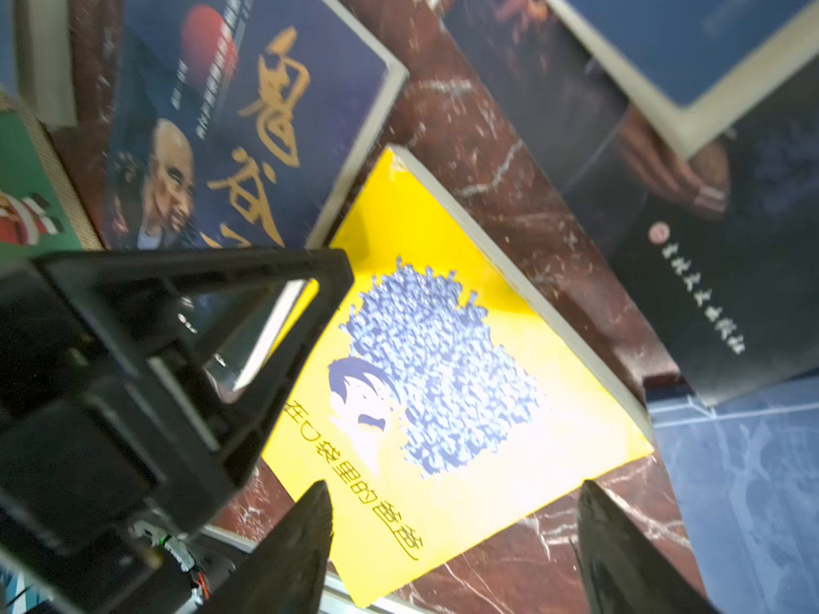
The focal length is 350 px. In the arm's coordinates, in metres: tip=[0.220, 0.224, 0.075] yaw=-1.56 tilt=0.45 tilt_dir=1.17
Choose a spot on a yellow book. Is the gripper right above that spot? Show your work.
Yellow book: at (448, 370)
Going straight down, the gripper lands at: (507, 394)
Error right in the picture ≈ -0.028 m
Error up in the picture ≈ 0.004 m
Picture right, in the arm's axes = (cos(yaw), sin(yaw)) = (cos(-1.56), sin(-1.56)) = (0.011, -1.000)
Picture up, in the arm's axes = (-sin(yaw), cos(yaw)) = (1.000, 0.011)
Move = error right × picture right + error up × picture up = -0.028 × (0.011, -1.000) + 0.004 × (1.000, 0.011) = (0.004, 0.028) m
Goal = tip + move = (0.220, 0.224) + (0.004, 0.028) = (0.224, 0.252) m
Distance to move = √(0.004² + 0.028²) = 0.028 m
Lined up (within 0.02 m)? 0.028 ≥ 0.02, so no
